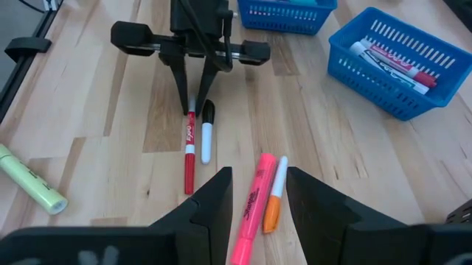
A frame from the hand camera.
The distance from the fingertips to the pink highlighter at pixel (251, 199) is 0.146 meters.
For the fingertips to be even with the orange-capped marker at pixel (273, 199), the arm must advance 0.115 meters.
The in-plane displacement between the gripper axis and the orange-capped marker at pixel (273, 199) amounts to 0.027 meters right and 0.097 meters down.
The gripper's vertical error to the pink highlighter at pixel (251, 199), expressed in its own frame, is 0.094 meters down.
